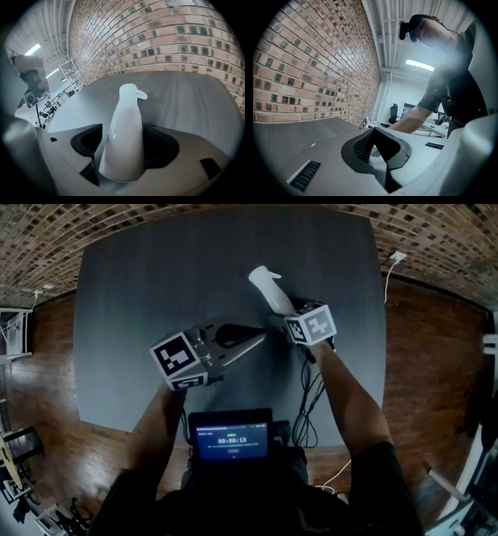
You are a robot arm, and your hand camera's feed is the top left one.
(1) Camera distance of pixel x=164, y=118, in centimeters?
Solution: Approx. 10.9 centimeters.
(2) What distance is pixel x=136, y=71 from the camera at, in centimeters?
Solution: Approx. 52.3 centimeters.
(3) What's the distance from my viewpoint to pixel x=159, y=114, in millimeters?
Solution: Approx. 122 millimeters.
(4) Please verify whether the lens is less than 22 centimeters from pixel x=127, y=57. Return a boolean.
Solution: False
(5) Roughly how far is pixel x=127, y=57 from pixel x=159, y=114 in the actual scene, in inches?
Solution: Approx. 21.3 inches.
